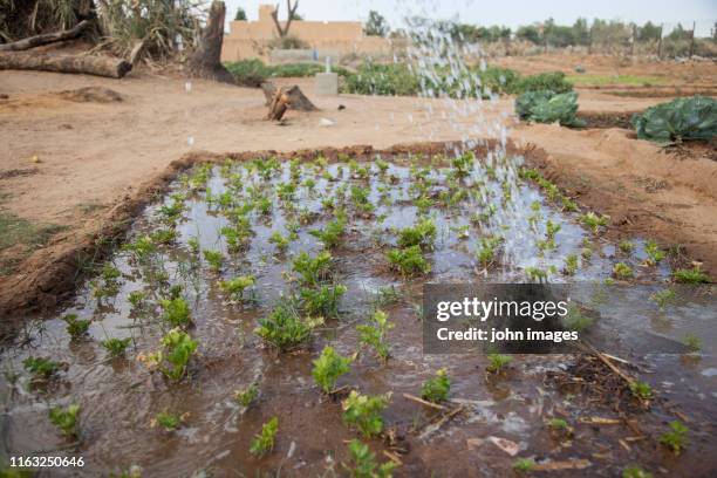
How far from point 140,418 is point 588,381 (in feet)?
7.47

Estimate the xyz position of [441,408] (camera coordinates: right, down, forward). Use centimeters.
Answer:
(40, 83, 262)

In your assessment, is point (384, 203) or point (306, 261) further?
point (384, 203)

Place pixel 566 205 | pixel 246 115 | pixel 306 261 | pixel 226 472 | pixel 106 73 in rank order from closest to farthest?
pixel 226 472, pixel 306 261, pixel 566 205, pixel 246 115, pixel 106 73

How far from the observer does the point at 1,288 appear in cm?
376

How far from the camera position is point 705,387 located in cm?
278

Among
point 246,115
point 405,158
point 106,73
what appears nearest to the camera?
point 405,158

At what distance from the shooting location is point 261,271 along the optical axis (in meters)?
4.34

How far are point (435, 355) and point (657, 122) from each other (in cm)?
696

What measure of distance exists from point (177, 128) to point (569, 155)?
7.70m

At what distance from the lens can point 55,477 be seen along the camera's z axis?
7.36 ft

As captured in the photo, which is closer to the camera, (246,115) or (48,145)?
(48,145)

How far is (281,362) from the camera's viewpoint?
10.1 ft

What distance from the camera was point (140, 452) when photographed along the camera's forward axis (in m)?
2.38

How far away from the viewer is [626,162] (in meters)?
8.00

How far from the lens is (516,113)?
12.3 metres

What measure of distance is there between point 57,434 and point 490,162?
6895 millimetres

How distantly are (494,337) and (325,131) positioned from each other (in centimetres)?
842

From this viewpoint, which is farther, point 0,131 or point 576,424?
point 0,131

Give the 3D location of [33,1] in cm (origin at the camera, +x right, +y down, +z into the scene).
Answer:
(-1130, -825, 1867)

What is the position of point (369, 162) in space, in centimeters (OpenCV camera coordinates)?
(17, -118, 827)

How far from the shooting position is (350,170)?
299 inches

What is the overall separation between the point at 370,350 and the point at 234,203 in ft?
10.7
